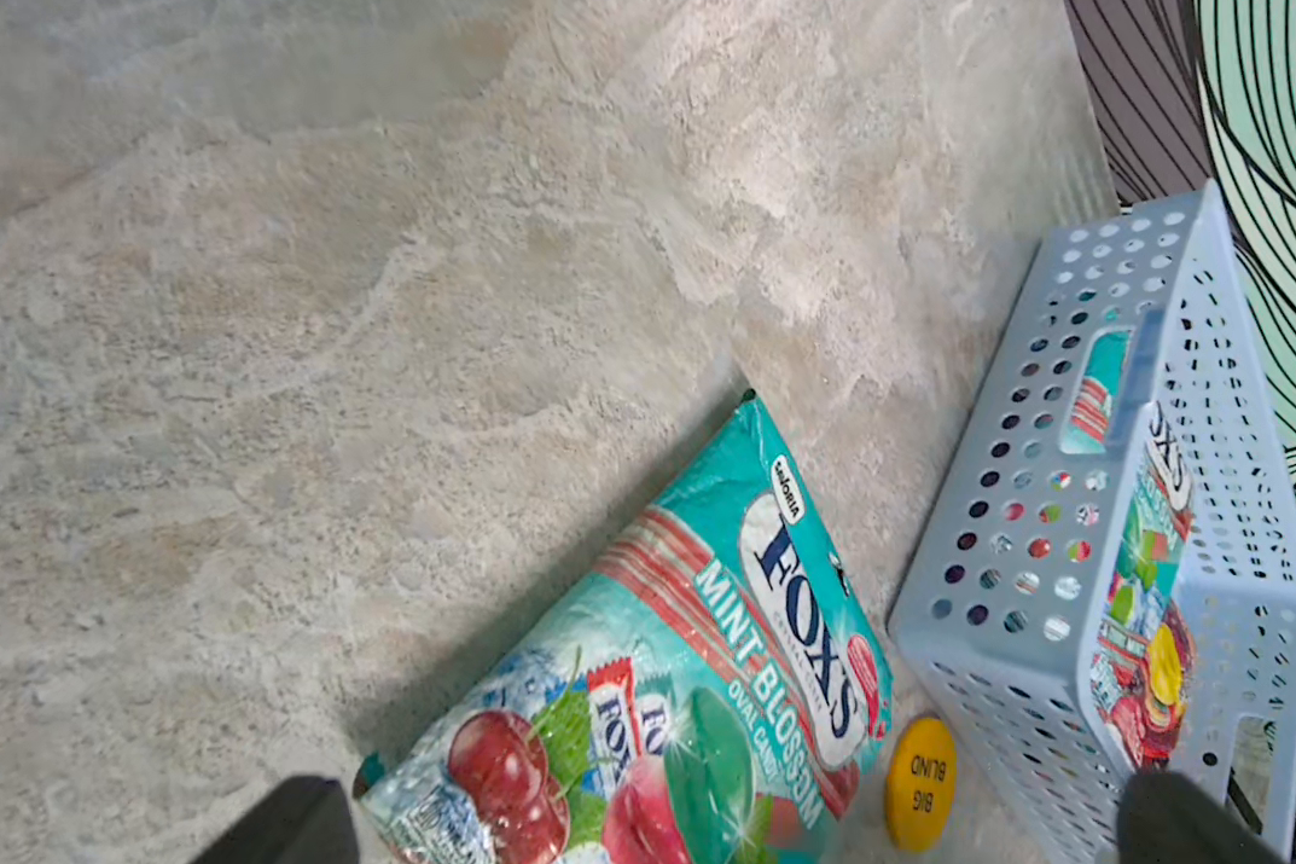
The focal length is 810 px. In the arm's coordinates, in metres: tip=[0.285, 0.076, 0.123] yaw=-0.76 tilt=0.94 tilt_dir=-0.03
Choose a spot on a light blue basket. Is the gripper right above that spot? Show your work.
Light blue basket: at (992, 633)
Spot straight below the gripper: (345, 638)
Offset right in the picture ≈ 0.209 m
Offset up in the picture ≈ -0.026 m
Picture right, in the arm's axes = (cos(yaw), sin(yaw)) = (cos(-0.76), sin(-0.76)) = (0.725, -0.689)
Picture up, in the arm's axes = (-sin(yaw), cos(yaw)) = (0.689, 0.725)
Move = offset right * picture right + offset up * picture up = 0.209 * (0.725, -0.689) + (-0.026) * (0.689, 0.725) = (0.134, -0.163) m
New position = tip + move = (0.285, 0.076) + (0.134, -0.163) = (0.419, -0.087) m
Length of the move = sqrt(0.134^2 + (-0.163)^2) = 0.211 m
Lined up (within 0.02 m)? 0.211 >= 0.02, so no
